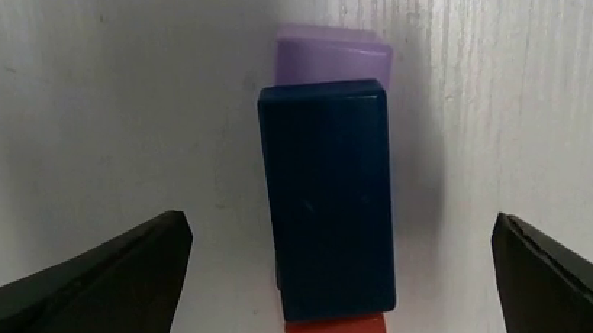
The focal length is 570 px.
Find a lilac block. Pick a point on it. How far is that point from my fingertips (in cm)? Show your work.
Where the fingertips would meet: at (340, 226), depth ≈ 14.9 cm
Lilac block: at (313, 54), depth ≈ 13.8 cm
Ahead = object depth − fingertip depth = 13.8 − 14.9 = -1.1 cm
Right of the fingertips ≈ -0.6 cm
Down from the fingertips ≈ -4.3 cm
Total distance = √(ahead² + right² + down²) = √((-1.1)² + (-0.6)² + (-4.3)²) = 4.5 cm
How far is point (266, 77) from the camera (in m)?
0.169
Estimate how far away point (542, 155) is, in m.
0.188
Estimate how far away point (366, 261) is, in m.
0.144
